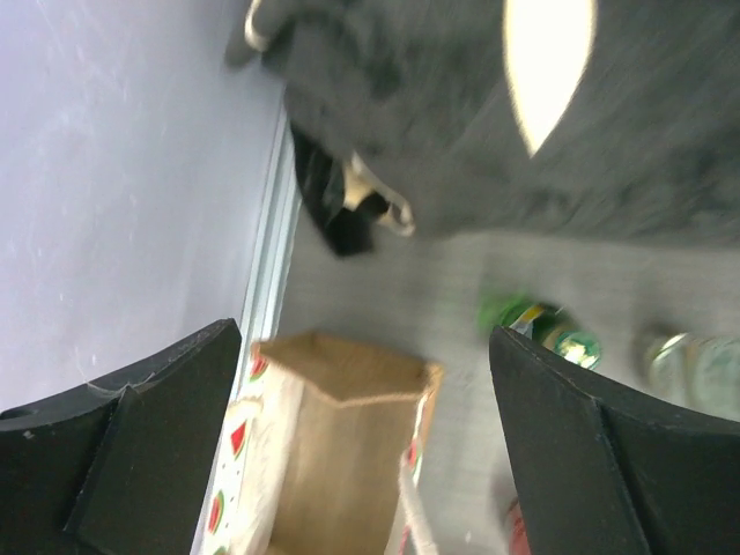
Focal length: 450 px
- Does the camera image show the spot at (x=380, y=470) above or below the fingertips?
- Below
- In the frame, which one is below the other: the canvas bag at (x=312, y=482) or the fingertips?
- The canvas bag at (x=312, y=482)
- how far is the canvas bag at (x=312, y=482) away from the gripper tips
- Approx. 35.0cm
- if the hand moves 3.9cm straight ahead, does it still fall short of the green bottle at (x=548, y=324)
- Yes
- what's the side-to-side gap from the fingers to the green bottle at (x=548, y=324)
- Right: 11.2cm
